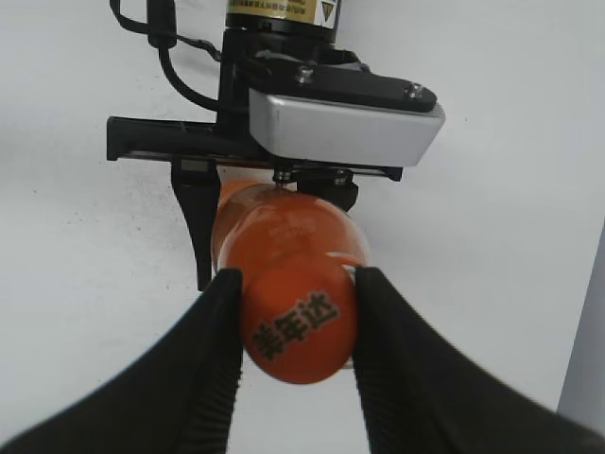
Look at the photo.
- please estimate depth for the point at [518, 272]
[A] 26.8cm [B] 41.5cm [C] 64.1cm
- [B]
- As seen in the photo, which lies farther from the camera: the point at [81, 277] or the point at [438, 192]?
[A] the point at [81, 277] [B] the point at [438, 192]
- [B]
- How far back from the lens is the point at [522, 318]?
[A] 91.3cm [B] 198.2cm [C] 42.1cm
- [C]
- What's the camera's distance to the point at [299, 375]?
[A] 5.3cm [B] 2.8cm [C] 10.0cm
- [C]
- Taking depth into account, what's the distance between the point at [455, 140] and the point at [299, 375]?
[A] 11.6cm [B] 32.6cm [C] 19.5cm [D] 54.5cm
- [B]
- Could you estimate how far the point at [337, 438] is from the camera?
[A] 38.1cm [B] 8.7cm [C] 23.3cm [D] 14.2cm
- [A]
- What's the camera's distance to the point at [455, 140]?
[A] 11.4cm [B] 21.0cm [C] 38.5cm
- [C]
